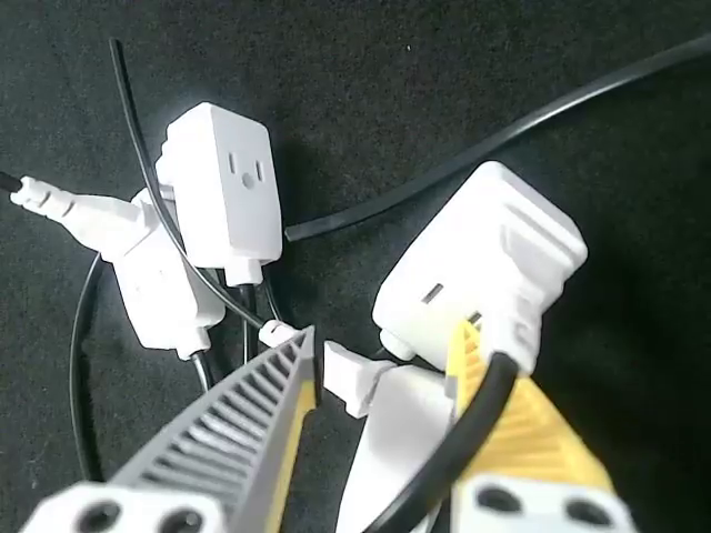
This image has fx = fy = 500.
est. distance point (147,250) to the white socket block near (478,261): 115mm
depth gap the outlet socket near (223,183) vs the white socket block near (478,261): 26mm
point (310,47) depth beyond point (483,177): 63mm
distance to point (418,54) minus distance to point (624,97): 30mm
